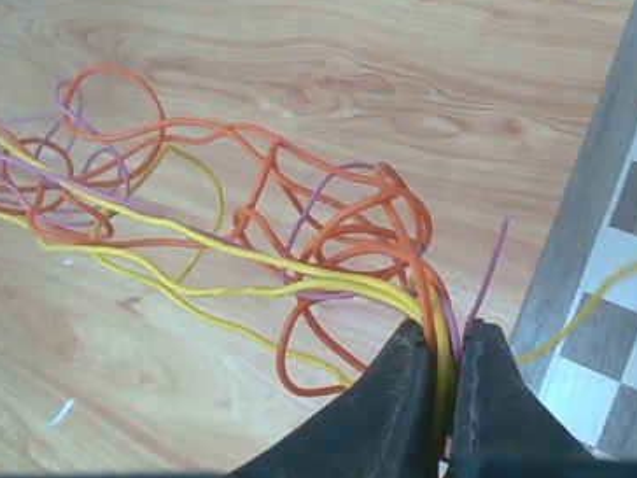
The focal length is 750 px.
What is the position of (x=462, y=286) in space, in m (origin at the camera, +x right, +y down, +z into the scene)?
(0.075, 0.024, 0.383)

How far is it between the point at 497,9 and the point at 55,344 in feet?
1.289

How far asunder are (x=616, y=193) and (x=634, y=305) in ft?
0.165

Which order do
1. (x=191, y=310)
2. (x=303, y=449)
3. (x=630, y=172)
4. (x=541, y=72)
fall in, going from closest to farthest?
(x=303, y=449) < (x=630, y=172) < (x=541, y=72) < (x=191, y=310)

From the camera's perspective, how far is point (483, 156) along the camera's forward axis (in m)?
0.384

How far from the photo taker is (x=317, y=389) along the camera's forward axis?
426 millimetres

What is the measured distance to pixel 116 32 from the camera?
586 mm

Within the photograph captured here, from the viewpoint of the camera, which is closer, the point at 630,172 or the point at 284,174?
the point at 630,172

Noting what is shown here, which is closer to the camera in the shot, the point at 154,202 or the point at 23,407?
the point at 154,202

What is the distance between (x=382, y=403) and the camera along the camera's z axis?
10.0 centimetres

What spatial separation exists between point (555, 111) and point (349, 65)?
0.136m

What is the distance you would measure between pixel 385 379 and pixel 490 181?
0.286 meters

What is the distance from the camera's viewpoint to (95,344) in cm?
55.7

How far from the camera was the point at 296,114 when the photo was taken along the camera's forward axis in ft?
1.535

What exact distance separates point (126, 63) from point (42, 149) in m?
0.102

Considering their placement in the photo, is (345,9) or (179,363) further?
(179,363)

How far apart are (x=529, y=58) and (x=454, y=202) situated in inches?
3.30

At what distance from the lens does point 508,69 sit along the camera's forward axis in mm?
382

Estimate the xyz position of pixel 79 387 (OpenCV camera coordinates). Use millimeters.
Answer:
(-161, 104, 561)

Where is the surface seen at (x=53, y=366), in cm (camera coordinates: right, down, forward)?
(-18.4, 9.2, 58.2)

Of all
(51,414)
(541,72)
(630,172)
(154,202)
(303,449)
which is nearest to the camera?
(303,449)

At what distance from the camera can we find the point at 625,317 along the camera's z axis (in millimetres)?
304

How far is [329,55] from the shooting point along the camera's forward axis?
1.502ft
